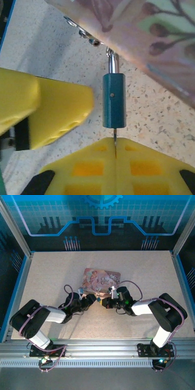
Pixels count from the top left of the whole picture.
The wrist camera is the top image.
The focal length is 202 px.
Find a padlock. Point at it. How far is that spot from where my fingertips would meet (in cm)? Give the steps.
Where the fingertips would meet: pixel (116, 148), depth ≈ 9.3 cm
Padlock: pixel (114, 101), depth ≈ 8.9 cm
Ahead = object depth − fingertip depth = 8.9 − 9.3 = -0.4 cm
Right of the fingertips ≈ -0.1 cm
Down from the fingertips ≈ -2.3 cm
Straight-line distance = √(ahead² + right² + down²) = √((-0.4)² + (-0.1)² + (-2.3)²) = 2.3 cm
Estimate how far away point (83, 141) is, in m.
0.191
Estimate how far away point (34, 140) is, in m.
0.149
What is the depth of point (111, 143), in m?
0.083
